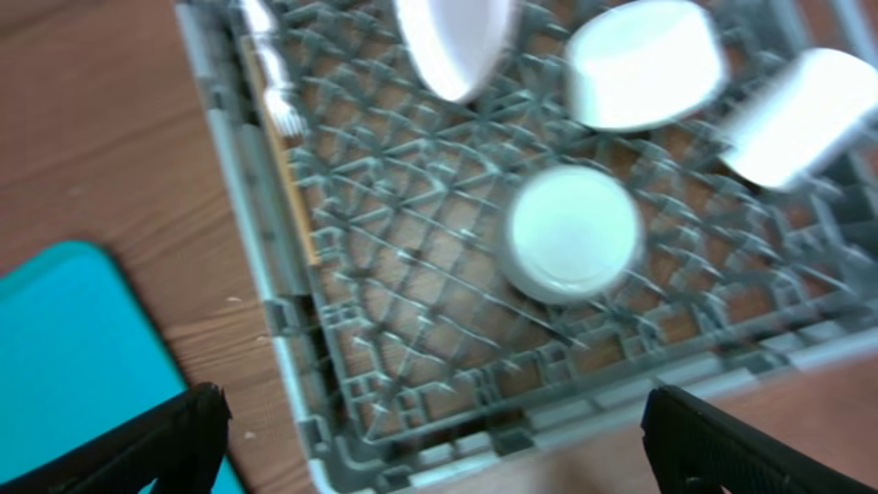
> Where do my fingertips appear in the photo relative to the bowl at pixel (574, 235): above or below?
Below.
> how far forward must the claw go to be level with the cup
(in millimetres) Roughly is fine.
298 mm.
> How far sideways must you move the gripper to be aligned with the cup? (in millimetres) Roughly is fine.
Right by 296 mm.
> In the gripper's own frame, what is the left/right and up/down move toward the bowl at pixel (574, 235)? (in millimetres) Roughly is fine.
Right by 102 mm / down by 60 mm.
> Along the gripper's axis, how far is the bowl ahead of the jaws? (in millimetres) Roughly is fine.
235 mm.
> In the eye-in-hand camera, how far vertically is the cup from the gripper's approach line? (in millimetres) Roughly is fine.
Up by 22 mm.
